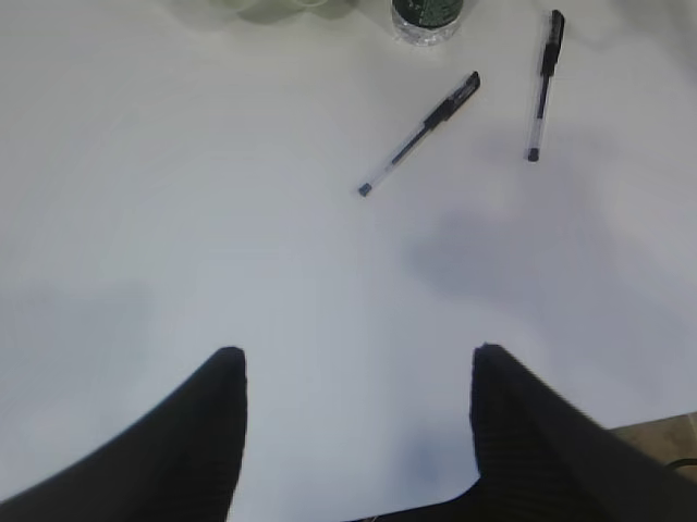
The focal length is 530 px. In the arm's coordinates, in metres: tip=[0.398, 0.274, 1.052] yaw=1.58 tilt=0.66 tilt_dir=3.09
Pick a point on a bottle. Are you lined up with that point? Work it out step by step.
Bottle: pixel (425, 22)
Where the gripper would land if lowered vertically: (334, 395)
Error right in the picture ≈ 0.070 m
Error up in the picture ≈ 0.298 m
Picture right, in the arm's axes = (cos(yaw), sin(yaw)) = (cos(1.58), sin(1.58)) = (-0.009, 1.000)
Picture up, in the arm's axes = (-sin(yaw), cos(yaw)) = (-1.000, -0.009)
Move = error right · picture right + error up · picture up = 0.070 · (-0.009, 1.000) + 0.298 · (-1.000, -0.009) = (-0.299, 0.067) m
New position = tip + move = (0.398, 0.274) + (-0.299, 0.067) = (0.099, 0.341) m
Distance to move = √((-0.299)² + 0.067²) = 0.306 m
Lined up (within 0.02 m)? 0.306 ≥ 0.02, so no
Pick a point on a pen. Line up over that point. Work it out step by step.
Pen: pixel (463, 92)
Where the gripper would land if lowered vertically: (334, 395)
Error right in the picture ≈ 0.106 m
Error up in the picture ≈ 0.250 m
Picture right, in the arm's axes = (cos(yaw), sin(yaw)) = (cos(1.58), sin(1.58)) = (-0.009, 1.000)
Picture up, in the arm's axes = (-sin(yaw), cos(yaw)) = (-1.000, -0.009)
Move = error right · picture right + error up · picture up = 0.106 · (-0.009, 1.000) + 0.250 · (-1.000, -0.009) = (-0.251, 0.104) m
New position = tip + move = (0.398, 0.274) + (-0.251, 0.104) = (0.147, 0.378) m
Distance to move = √((-0.251)² + 0.104²) = 0.272 m
Already lined up (within 0.02 m)? 0.272 ≥ 0.02, so no
